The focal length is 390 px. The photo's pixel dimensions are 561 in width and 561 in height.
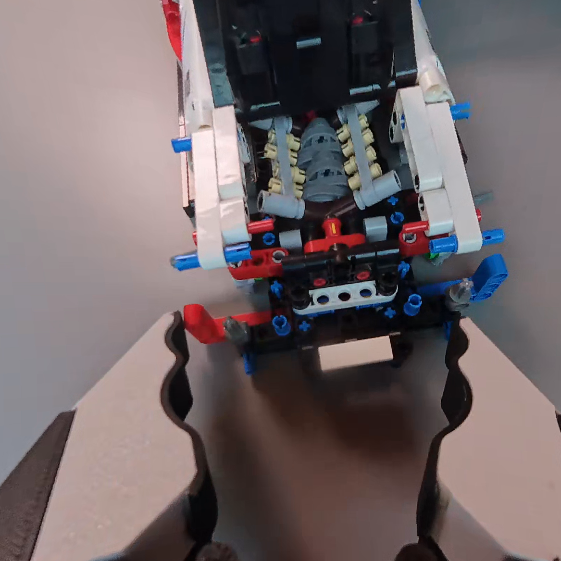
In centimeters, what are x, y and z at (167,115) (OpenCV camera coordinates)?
(-5.5, -8.1, 22.7)

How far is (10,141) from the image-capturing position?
235mm

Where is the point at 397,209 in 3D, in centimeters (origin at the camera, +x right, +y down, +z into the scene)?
(4.5, -2.5, 14.7)

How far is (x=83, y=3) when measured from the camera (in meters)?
0.278

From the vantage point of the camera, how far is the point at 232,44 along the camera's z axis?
14.0 cm

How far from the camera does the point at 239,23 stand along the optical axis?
13.7 centimetres

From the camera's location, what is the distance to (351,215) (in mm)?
149

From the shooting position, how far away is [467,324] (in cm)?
11.4

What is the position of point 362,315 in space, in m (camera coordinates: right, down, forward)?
(0.032, 0.014, 0.142)

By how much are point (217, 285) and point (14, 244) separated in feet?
0.334

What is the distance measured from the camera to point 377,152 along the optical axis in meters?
0.159

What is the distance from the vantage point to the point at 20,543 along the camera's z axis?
60 mm

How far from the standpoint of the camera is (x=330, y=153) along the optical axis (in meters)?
0.156
